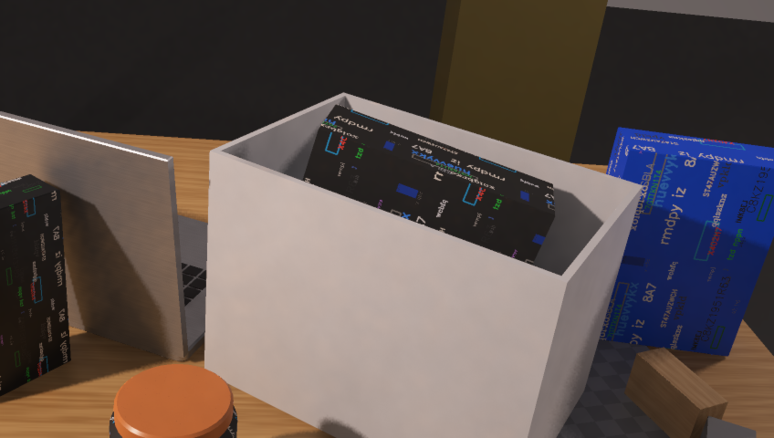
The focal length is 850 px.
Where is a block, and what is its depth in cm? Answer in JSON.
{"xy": [673, 394], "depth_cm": 76.2}
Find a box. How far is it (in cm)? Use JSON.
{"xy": [690, 239], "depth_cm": 83.8}
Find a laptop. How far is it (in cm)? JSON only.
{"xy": [118, 235], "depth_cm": 72.1}
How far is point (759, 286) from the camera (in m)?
2.309
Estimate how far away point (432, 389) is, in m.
0.647
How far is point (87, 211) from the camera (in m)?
0.718
